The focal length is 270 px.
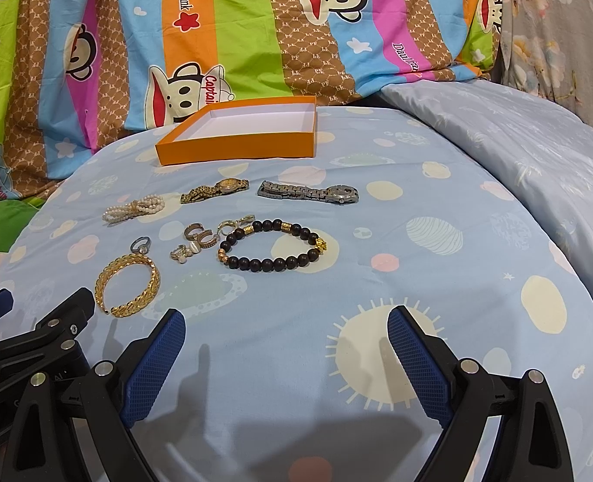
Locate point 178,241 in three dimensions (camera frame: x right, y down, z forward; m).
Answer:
(-0.099, 0.000, 0.212)

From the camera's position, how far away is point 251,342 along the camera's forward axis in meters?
0.142

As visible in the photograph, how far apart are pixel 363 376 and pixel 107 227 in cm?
27.5

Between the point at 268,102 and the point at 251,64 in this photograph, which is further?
the point at 251,64

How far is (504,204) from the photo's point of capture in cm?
22.6

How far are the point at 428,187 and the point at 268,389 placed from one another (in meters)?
0.236

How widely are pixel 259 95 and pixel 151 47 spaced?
30.7cm

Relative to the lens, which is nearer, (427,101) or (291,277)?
(291,277)

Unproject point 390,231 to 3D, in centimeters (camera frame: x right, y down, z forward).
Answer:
(7.4, -0.7, 20.3)

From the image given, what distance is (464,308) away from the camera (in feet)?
0.478

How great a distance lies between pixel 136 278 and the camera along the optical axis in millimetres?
182

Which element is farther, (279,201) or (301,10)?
(301,10)

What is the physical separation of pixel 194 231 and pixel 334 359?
0.512 ft

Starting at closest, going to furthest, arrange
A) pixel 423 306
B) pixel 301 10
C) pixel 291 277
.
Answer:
pixel 423 306 < pixel 291 277 < pixel 301 10

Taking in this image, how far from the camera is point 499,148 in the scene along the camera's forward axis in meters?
0.263

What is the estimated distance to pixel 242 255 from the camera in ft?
0.639

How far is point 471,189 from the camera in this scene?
24.6cm

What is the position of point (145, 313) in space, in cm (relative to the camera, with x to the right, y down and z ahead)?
(-10.2, 4.9, 15.8)

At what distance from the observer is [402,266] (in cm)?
17.6

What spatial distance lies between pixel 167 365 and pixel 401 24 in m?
0.893

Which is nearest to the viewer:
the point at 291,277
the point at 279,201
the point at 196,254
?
the point at 291,277

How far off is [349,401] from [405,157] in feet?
0.928

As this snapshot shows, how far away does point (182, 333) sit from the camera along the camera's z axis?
0.107 m
